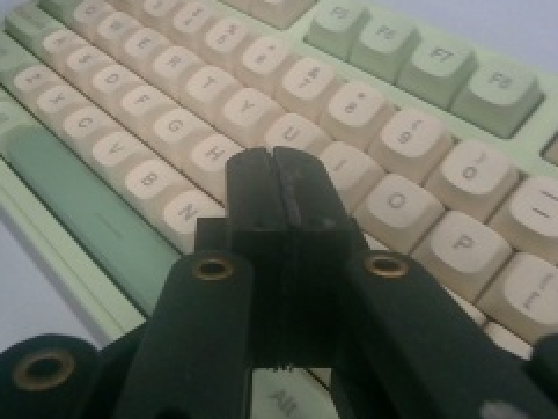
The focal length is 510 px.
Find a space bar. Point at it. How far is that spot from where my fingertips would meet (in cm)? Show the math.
Where the fingertips would meet: at (272, 223), depth ≈ 11.2 cm
Space bar: at (116, 234), depth ≈ 14.6 cm
Ahead = object depth − fingertip depth = 14.6 − 11.2 = 3.4 cm
Right of the fingertips ≈ -4.2 cm
Down from the fingertips ≈ 0.5 cm
Straight-line distance = √(ahead² + right² + down²) = √(3.4² + (-4.2)² + 0.5²) = 5.4 cm
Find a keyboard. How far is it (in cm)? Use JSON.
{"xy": [181, 56], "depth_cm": 18.0}
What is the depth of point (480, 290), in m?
0.12
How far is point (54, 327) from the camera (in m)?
0.16
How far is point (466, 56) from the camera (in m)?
0.14
